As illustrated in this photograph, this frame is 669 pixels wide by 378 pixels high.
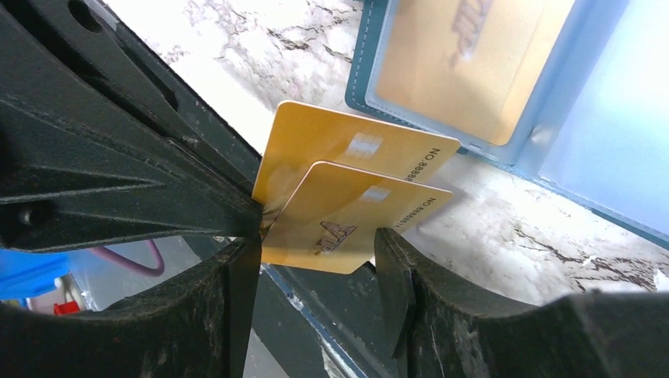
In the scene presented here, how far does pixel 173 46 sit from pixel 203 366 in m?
0.23

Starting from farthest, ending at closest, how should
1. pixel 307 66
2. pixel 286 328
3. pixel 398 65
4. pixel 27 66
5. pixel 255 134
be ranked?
1. pixel 286 328
2. pixel 255 134
3. pixel 307 66
4. pixel 398 65
5. pixel 27 66

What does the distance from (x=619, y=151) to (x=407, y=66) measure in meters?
0.07

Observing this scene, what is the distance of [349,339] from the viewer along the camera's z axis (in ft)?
0.64

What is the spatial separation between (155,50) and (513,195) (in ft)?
0.88

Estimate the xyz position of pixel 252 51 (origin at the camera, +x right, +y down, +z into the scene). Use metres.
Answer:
(-0.046, -0.076, 0.194)

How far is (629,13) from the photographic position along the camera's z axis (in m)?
0.09

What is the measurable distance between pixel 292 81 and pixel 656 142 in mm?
145

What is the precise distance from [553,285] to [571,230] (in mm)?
22

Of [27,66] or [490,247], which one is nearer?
[27,66]

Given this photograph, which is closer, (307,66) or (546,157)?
(546,157)

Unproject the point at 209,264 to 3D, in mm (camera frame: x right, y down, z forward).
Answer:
(-36, 22, 101)

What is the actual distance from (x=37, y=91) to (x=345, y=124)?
0.246 ft

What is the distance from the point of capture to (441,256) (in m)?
0.15

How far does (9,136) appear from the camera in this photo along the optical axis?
0.10m

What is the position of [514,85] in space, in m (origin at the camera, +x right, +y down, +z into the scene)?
(0.056, -0.032, 0.108)

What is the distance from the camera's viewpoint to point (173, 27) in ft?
0.79

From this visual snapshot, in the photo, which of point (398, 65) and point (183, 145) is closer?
point (183, 145)

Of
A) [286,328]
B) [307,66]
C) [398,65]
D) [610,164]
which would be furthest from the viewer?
[286,328]

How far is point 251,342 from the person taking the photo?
10.52 inches

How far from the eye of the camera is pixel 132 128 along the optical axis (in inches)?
3.85

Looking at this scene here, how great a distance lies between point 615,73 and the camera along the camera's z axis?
0.10 meters

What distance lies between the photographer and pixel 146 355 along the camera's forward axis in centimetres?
5.6
